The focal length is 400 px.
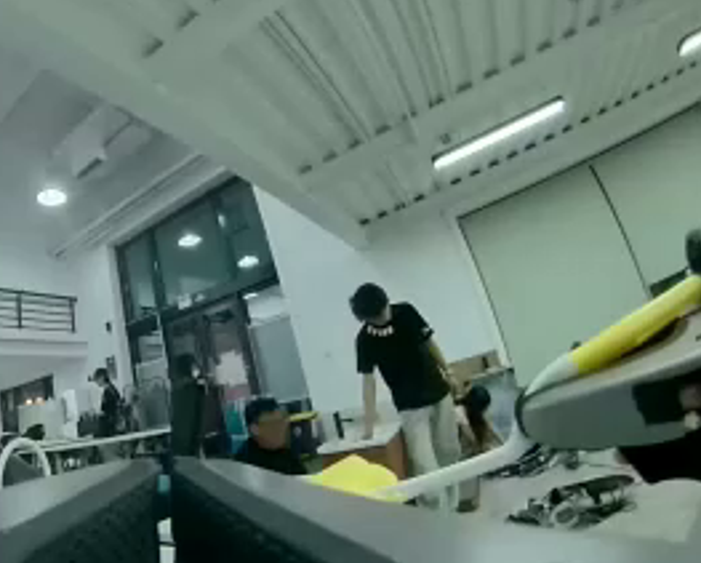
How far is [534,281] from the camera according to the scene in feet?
16.041

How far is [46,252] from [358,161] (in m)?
5.605

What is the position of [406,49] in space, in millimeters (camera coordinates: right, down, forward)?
(452, -1471, 2555)

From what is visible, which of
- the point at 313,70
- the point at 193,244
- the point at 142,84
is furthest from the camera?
the point at 193,244

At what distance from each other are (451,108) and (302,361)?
3326 mm

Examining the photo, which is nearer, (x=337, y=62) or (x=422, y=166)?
(x=337, y=62)

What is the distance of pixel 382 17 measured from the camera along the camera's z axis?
7.217ft

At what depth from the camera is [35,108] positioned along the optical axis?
3.577m

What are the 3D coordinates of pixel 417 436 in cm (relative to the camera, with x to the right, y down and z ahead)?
(45.6, 95.7, 261.9)

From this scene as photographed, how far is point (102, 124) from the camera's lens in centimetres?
426.1

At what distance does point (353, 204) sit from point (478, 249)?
5.266ft

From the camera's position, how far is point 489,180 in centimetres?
509.8

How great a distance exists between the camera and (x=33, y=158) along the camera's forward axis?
164.07 inches

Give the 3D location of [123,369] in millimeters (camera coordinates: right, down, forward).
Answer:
(-3555, 1511, 5725)

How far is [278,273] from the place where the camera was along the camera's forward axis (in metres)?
5.530

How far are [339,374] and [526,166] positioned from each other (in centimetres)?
331.3

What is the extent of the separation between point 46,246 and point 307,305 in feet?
15.323

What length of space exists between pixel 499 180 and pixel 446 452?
3457mm

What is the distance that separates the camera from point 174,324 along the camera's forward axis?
5.969m

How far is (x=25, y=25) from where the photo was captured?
1.004 m

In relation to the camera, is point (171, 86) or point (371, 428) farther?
point (371, 428)

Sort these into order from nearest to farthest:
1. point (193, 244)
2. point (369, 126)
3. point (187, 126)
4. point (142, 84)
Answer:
1. point (142, 84)
2. point (187, 126)
3. point (369, 126)
4. point (193, 244)

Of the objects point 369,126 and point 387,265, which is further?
point 387,265
